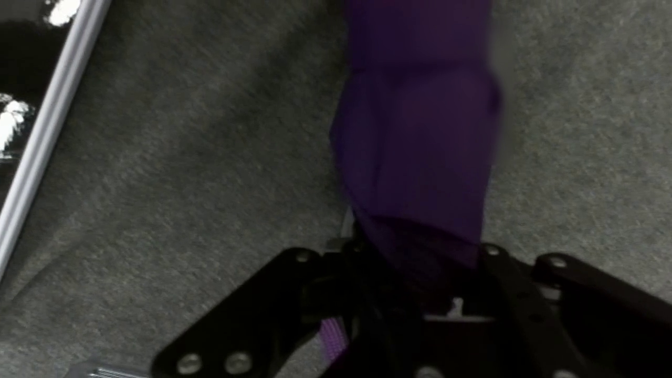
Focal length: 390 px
- the umbrella @ (419, 142) distance to camera: 11 cm
- the spot at (156, 186) distance from viewpoint: 16 cm
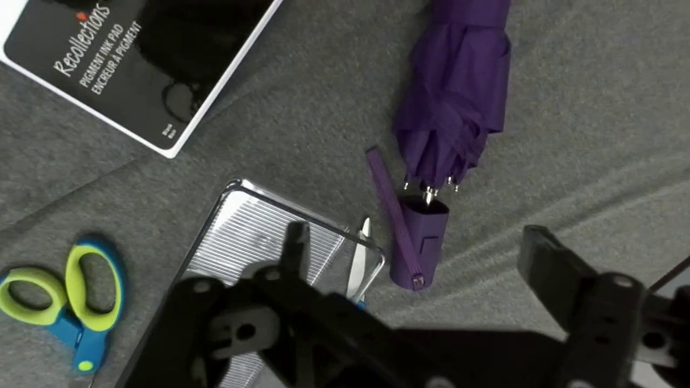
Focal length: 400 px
- the spot at (311, 131) distance to camera: 30 cm
- the smooth handle @ (433, 232) distance from viewpoint: 32 cm
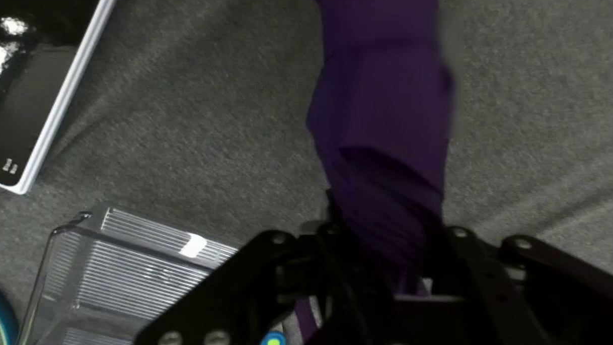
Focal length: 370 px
- the fabric @ (385, 102) distance to camera: 13 cm
- the spot at (396, 116) distance from viewpoint: 13 cm
